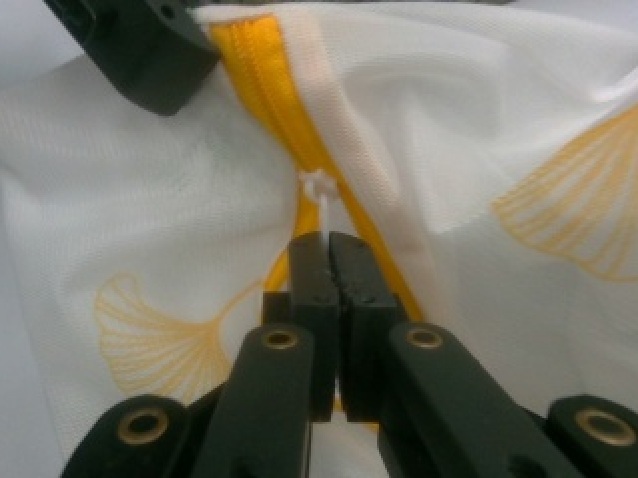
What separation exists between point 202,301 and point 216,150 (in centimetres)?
5.2

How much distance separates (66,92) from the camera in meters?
0.145

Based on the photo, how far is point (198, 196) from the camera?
0.478 ft

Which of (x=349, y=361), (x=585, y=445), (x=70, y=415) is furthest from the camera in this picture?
(x=70, y=415)

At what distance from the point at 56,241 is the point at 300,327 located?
108 mm

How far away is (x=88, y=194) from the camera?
0.146m

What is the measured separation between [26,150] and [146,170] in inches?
1.56

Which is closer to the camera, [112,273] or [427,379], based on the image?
[427,379]

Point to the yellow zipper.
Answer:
[262,68]

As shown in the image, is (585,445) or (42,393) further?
(42,393)

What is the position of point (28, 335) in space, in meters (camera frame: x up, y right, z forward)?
(-0.032, -0.096, 0.135)

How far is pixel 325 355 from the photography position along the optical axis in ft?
0.264

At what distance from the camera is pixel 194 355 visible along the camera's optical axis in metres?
0.140

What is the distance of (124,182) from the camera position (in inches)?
5.83

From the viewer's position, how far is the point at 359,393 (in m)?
0.082

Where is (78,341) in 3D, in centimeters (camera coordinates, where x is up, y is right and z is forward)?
(-3.3, -7.8, 13.5)

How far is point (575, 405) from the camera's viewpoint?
0.211 ft

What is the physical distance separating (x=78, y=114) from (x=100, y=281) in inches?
2.34
